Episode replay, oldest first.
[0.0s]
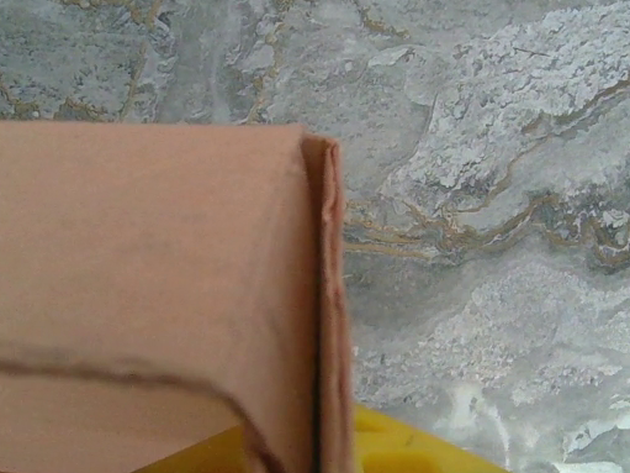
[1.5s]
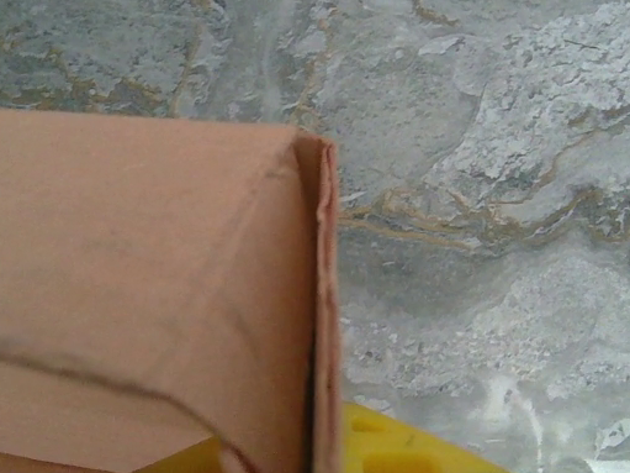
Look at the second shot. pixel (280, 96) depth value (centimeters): 15.3
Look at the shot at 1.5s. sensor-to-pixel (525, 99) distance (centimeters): 16.8
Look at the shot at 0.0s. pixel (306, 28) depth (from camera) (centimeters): 15.5
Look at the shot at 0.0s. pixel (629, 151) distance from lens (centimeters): 18.2
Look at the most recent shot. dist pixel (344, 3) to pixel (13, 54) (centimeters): 10.1
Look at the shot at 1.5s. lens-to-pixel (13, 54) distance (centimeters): 13.8
